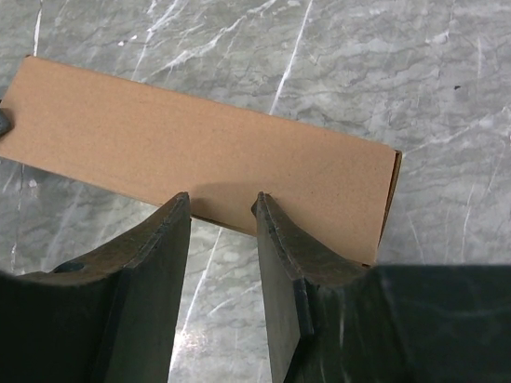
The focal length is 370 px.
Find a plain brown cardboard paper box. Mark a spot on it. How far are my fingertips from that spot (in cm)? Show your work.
Where the fingertips would meet: pixel (221, 203), depth ≈ 14.9 cm
Plain brown cardboard paper box: pixel (141, 141), depth ≈ 16.2 cm
Ahead = object depth - fingertip depth = 16.2 - 14.9 = 1.3 cm
Right of the fingertips ≈ -3.6 cm
Down from the fingertips ≈ -2.6 cm
Total distance = √(ahead² + right² + down²) = √(1.3² + (-3.6)² + (-2.6)²) = 4.6 cm
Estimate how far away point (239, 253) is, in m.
0.239
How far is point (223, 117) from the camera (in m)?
0.163
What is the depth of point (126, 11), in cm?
28.1
